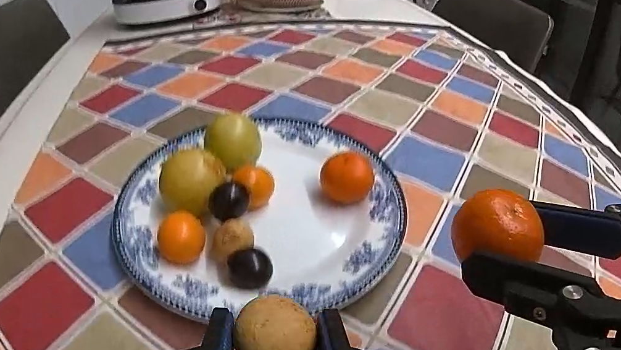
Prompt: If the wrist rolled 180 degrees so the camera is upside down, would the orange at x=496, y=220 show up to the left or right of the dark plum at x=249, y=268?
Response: left

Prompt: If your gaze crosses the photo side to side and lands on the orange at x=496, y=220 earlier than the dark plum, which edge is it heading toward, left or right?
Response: left

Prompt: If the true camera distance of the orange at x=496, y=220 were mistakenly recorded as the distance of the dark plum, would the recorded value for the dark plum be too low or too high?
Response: too low

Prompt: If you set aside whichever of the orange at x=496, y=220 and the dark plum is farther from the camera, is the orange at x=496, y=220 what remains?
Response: yes

